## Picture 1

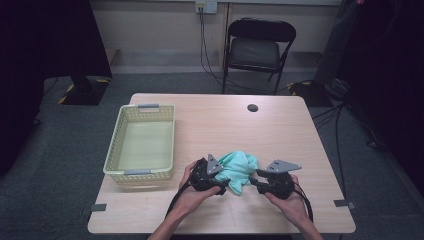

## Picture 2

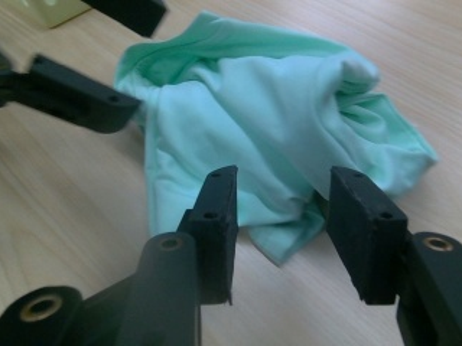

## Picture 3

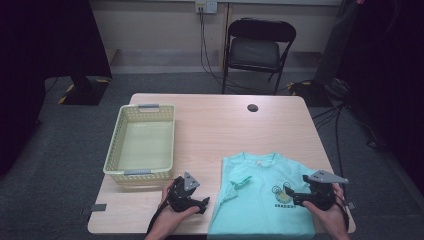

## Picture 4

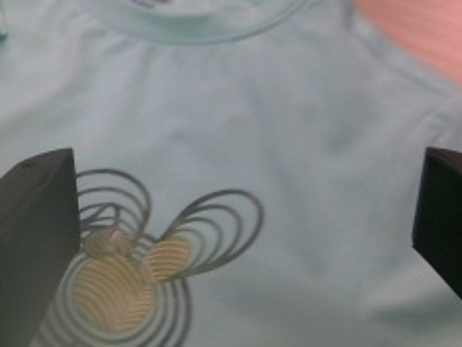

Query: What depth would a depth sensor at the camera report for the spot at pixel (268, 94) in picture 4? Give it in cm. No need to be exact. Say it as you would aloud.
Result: seventeen centimetres
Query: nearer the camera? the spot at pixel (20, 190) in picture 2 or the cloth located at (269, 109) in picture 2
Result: the cloth located at (269, 109) in picture 2
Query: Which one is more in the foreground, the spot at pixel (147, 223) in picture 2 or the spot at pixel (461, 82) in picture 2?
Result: the spot at pixel (147, 223) in picture 2
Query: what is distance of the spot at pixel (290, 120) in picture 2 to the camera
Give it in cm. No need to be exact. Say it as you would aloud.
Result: eleven centimetres
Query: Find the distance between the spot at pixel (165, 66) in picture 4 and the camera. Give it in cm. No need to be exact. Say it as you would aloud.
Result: eighteen centimetres
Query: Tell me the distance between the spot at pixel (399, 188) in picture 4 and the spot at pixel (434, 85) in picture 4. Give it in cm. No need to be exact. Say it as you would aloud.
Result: five centimetres
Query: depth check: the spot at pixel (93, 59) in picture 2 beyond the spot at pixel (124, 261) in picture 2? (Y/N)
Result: Y
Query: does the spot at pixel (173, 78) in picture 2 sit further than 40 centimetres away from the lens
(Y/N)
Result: N
